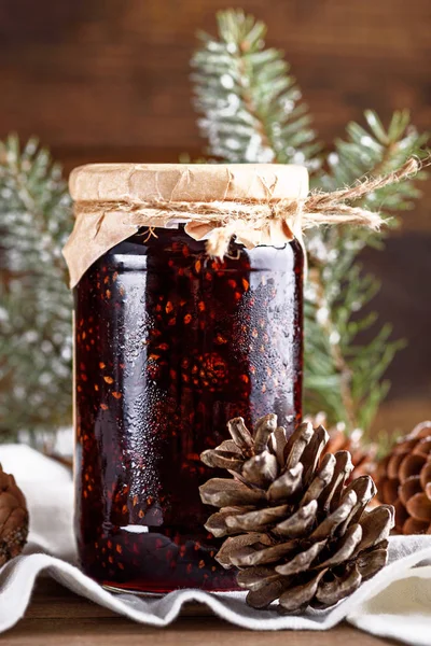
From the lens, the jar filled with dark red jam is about 43.1 cm away.
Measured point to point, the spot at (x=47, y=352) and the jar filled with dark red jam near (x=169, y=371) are 21.2 cm apart.
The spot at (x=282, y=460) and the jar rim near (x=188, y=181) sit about 8.8 cm from each other.
